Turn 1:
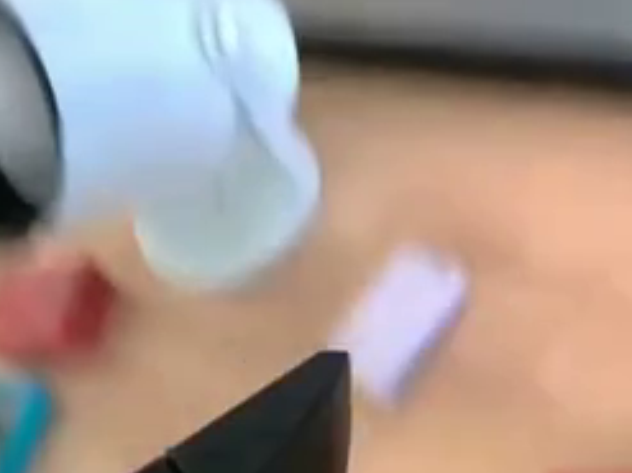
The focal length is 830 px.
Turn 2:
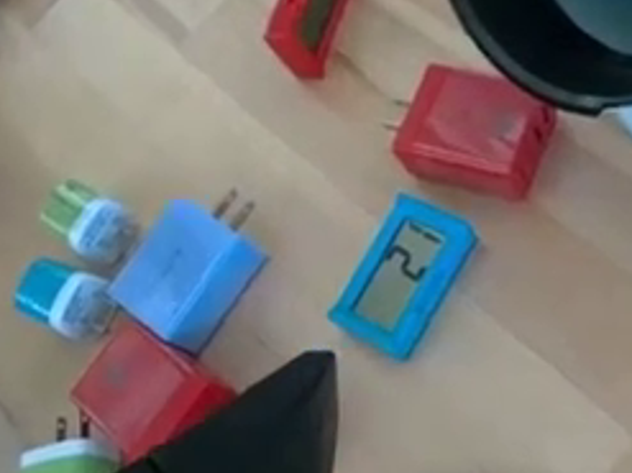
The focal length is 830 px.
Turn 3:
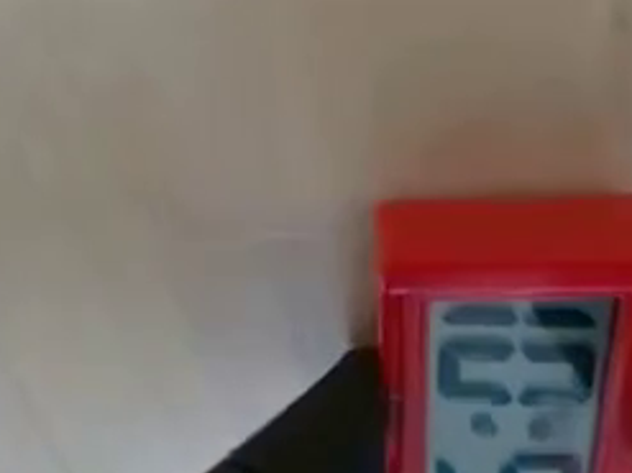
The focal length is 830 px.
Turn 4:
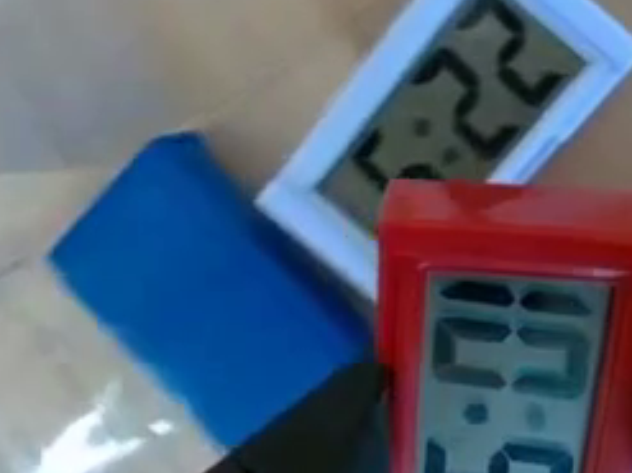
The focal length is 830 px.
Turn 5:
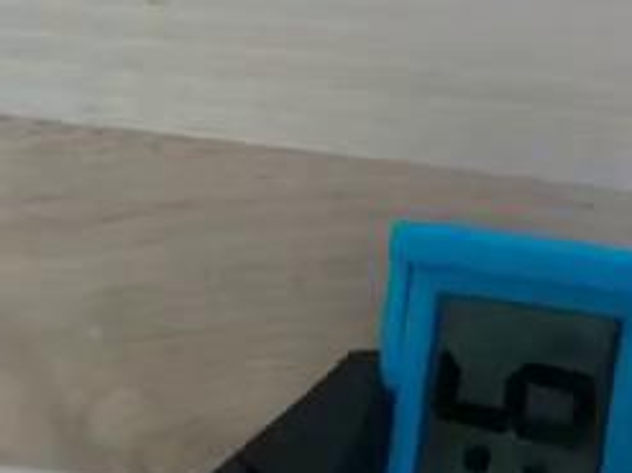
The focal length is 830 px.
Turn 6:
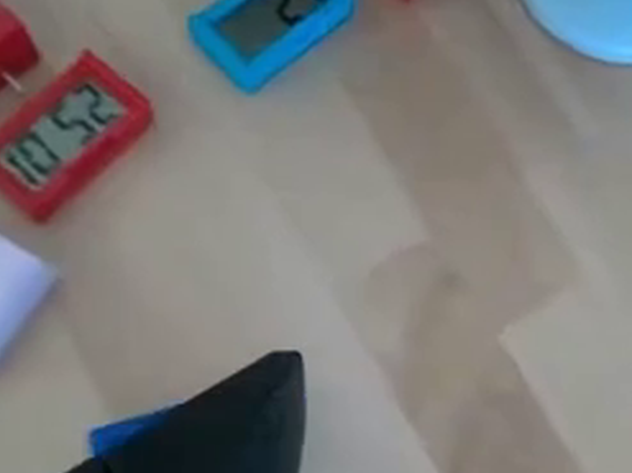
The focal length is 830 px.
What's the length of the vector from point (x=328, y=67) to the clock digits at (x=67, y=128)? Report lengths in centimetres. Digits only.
10.7

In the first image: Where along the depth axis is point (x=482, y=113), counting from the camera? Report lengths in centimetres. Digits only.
41.8

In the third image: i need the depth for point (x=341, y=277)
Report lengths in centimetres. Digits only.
10.6

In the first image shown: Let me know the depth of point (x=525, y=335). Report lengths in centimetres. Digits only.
33.9

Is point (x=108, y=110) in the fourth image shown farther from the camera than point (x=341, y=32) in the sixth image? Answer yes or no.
No.

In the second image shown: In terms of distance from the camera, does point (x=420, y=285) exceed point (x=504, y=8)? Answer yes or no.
Yes.

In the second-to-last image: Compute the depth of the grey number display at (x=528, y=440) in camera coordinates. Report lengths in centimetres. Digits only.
9.2

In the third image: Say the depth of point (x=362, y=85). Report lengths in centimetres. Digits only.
9.5

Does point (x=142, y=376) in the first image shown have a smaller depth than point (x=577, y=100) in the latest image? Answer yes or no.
No.

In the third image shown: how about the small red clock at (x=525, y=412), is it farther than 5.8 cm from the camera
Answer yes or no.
Yes.

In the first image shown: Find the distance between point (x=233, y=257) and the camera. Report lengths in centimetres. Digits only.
42.8

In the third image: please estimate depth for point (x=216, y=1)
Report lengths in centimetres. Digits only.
9.1

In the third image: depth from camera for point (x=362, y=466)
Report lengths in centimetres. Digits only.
8.0

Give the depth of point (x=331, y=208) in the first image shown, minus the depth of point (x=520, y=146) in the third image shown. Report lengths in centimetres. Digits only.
32.9

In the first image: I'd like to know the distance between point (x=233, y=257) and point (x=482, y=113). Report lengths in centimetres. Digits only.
14.5

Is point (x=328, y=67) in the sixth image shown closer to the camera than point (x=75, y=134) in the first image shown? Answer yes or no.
No.

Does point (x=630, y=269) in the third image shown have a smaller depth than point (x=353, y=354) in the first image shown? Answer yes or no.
Yes.

